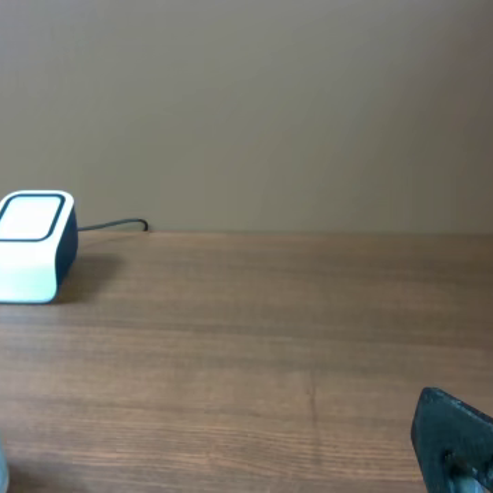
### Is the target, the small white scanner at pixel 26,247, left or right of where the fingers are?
Left

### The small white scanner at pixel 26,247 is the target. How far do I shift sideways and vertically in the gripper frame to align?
Left by 18.4 cm; down by 12.4 cm

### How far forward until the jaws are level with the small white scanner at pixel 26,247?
34.9 cm

